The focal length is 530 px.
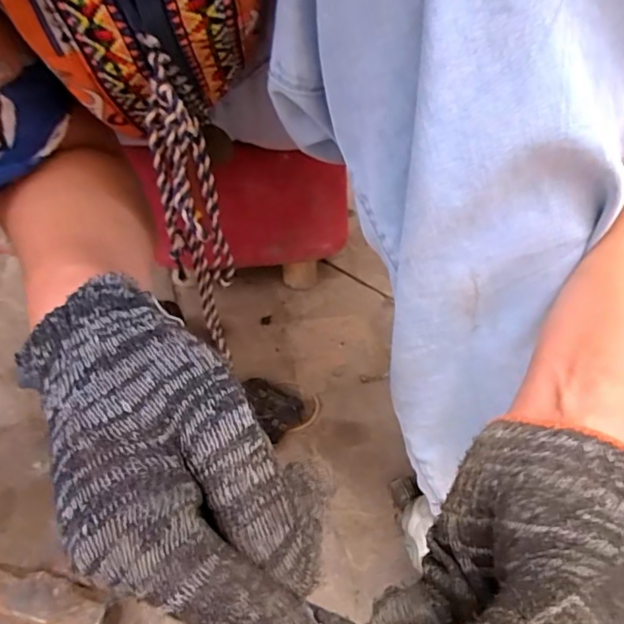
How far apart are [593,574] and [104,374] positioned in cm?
15.6

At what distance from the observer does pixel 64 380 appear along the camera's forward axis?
0.170m

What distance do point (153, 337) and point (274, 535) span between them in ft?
0.245

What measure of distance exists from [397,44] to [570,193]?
0.095m

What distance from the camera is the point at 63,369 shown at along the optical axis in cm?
17.2

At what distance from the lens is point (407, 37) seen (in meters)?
0.203

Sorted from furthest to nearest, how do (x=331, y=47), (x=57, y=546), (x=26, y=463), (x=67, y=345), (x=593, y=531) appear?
1. (x=26, y=463)
2. (x=57, y=546)
3. (x=331, y=47)
4. (x=67, y=345)
5. (x=593, y=531)

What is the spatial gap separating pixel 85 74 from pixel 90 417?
18.1 cm

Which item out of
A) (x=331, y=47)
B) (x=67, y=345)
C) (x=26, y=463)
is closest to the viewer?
(x=67, y=345)

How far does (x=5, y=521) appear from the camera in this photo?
0.480 metres

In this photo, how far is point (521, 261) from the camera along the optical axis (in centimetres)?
24.8

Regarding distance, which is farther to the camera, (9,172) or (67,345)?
(9,172)

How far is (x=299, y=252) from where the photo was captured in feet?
2.154

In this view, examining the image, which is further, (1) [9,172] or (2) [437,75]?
(1) [9,172]

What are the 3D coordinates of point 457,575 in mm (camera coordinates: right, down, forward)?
(52, 95, 179)

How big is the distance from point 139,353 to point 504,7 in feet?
0.542

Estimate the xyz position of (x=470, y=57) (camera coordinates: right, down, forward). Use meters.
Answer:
(0.055, -0.087, 0.194)

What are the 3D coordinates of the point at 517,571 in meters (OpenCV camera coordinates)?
(0.061, 0.077, 0.148)

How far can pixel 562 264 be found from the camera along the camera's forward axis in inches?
9.90

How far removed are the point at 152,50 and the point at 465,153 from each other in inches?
5.60

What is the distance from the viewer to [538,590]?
0.459 feet

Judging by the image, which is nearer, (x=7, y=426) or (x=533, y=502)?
(x=533, y=502)

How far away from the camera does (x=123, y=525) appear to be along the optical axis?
0.141 m
